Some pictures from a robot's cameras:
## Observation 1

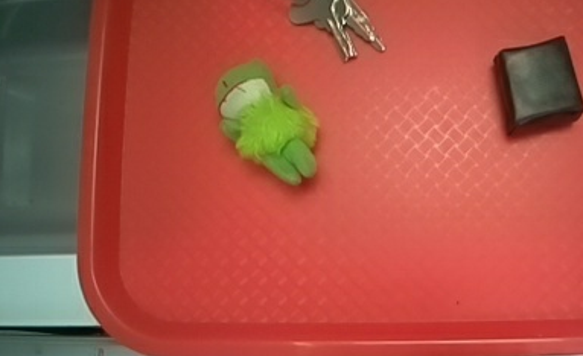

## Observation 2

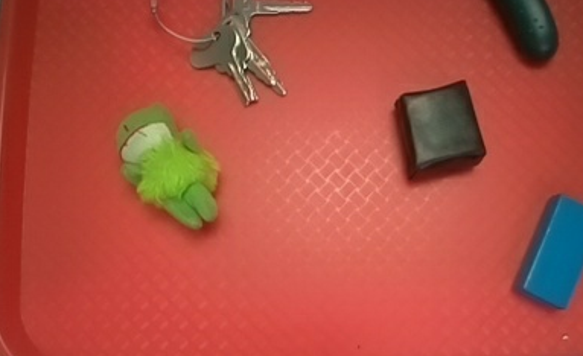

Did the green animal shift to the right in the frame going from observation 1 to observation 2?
no

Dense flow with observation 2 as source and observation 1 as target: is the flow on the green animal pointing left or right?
right

